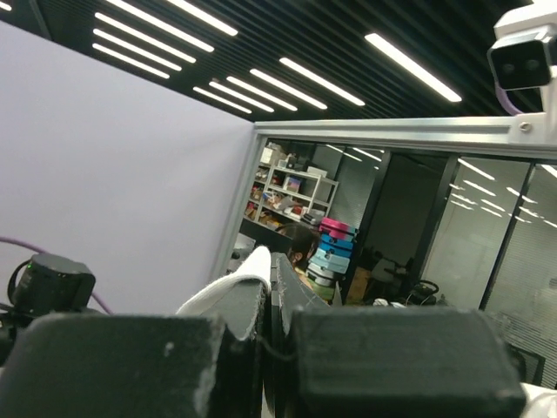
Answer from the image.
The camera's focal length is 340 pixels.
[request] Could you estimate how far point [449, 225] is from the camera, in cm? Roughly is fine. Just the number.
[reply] 405
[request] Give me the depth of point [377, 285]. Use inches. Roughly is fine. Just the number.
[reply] 178
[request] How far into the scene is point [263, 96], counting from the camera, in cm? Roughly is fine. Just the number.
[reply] 471
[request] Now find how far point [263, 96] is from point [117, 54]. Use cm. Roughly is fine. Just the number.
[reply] 197
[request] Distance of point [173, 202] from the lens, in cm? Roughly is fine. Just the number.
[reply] 77
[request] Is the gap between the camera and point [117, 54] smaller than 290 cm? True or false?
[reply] False.
